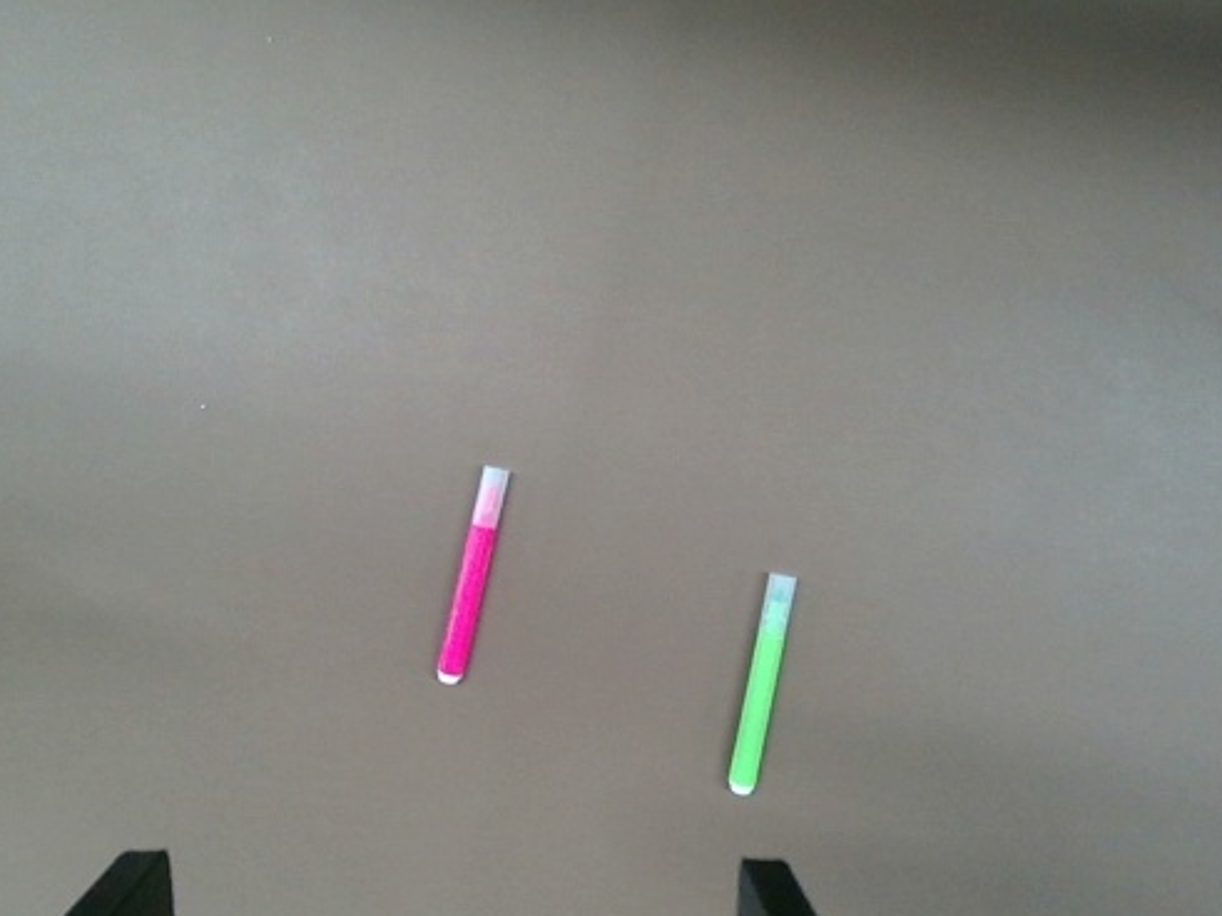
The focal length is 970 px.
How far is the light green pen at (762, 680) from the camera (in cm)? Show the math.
True span ≈ 13.4 cm
Edge pixels: (739, 795), (784, 573)
Span in the image = √((784 − 739)² + (795 − 573)²) = 227 px
Distance from the camera = focal length × true span / span in the image = 970 × 13.4 / 227 = 57.3 cm
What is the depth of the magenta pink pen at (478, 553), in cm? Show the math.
True span ≈ 13.4 cm
Edge pixels: (448, 684), (498, 468)
Span in the image = √((498 − 448)² + (684 − 468)²) = 222 px
Distance from the camera = focal length × true span / span in the image = 970 × 13.4 / 222 = 58.5 cm
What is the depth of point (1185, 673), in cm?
54.4
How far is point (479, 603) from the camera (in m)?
0.582
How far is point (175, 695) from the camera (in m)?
0.609
